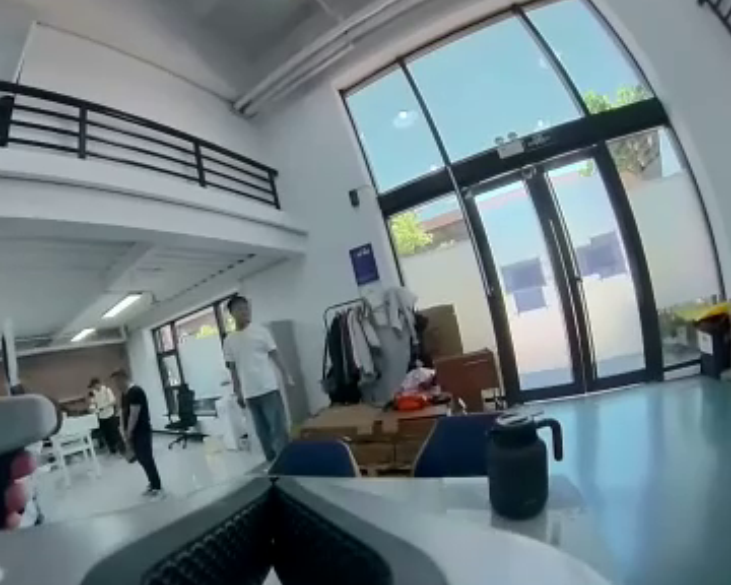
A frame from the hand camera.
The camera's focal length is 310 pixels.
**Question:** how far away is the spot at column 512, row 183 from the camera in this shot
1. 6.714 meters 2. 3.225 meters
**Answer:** 2.

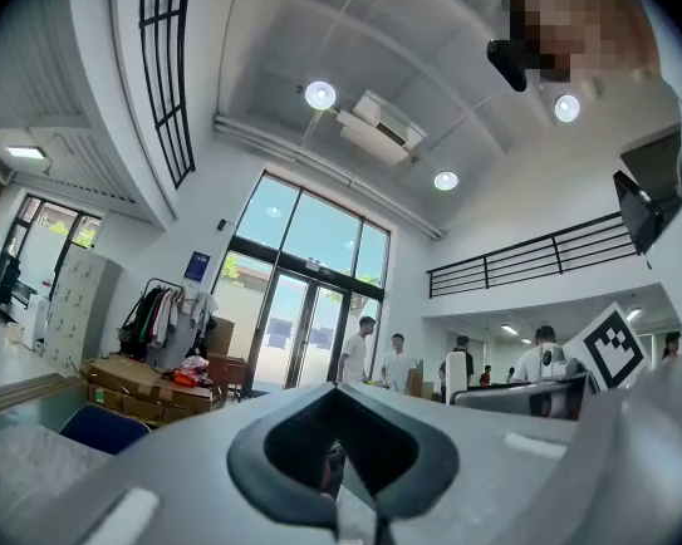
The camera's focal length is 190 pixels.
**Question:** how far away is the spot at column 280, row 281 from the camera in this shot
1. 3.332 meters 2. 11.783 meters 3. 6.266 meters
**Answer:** 1.

